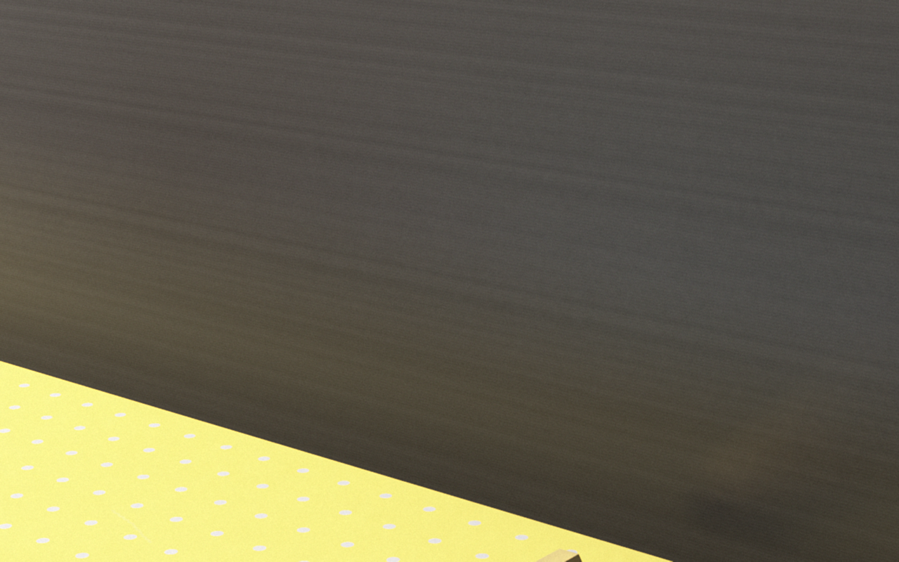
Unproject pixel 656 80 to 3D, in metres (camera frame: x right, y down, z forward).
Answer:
(0.041, -0.040, 0.394)

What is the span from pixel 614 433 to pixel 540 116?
2.68 inches

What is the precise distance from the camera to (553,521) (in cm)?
43.5

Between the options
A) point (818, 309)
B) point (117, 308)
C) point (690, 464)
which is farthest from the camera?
point (117, 308)

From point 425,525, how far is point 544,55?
106mm

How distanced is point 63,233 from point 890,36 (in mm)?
252

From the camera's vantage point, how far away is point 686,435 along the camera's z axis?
1.334ft

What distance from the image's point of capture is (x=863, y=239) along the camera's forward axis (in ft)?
1.214

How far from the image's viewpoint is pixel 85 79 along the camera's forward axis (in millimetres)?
511

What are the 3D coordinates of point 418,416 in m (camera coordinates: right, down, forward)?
(-0.007, 0.031, 0.456)

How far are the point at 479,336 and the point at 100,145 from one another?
13.0cm

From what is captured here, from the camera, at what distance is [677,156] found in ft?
1.292

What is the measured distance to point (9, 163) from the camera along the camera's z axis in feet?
1.770

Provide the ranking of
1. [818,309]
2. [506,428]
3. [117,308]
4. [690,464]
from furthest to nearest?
[117,308], [506,428], [690,464], [818,309]

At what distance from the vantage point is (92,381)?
0.535 m

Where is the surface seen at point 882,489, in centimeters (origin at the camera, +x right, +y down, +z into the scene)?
(8.2, 4.0, 37.8)

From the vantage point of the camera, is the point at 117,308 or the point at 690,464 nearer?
the point at 690,464

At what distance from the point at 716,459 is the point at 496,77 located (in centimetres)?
9.2

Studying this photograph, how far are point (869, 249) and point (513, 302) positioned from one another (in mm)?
89

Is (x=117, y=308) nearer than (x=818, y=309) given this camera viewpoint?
No

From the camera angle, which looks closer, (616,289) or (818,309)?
(818,309)

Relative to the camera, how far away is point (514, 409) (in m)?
0.436

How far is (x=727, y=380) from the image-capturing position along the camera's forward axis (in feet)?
1.303
